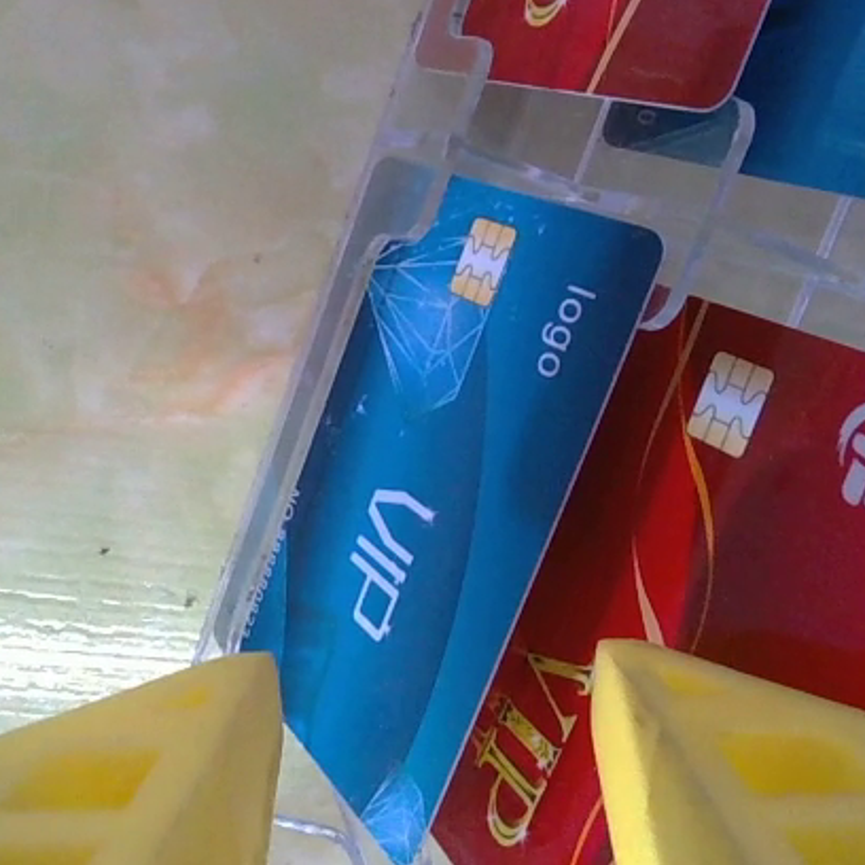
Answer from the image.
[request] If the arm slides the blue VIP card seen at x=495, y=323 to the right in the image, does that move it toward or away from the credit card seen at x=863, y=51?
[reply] toward
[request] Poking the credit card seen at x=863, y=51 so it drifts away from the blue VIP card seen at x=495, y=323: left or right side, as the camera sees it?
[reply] left
